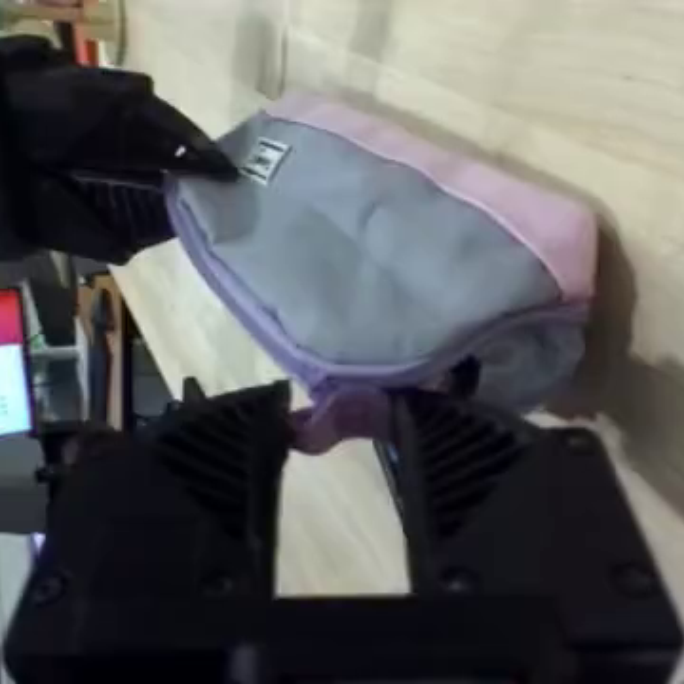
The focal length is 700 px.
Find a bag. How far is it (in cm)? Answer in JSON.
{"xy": [392, 259], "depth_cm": 22.4}
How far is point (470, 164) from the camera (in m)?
0.246
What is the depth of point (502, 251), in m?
0.209
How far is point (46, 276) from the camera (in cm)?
267.0
